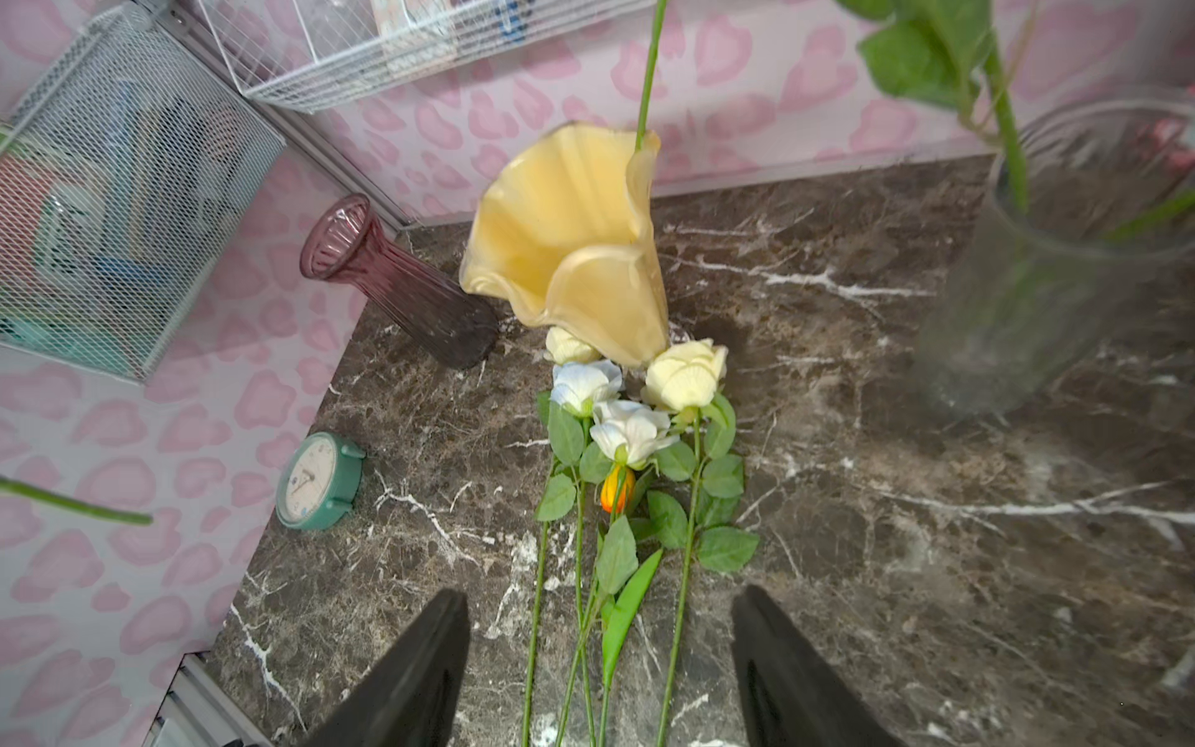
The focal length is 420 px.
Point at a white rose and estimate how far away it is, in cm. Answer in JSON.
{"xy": [628, 431], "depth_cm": 37.3}
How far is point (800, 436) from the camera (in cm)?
37.1
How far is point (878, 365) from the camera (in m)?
0.364
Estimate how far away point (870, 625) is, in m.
0.304
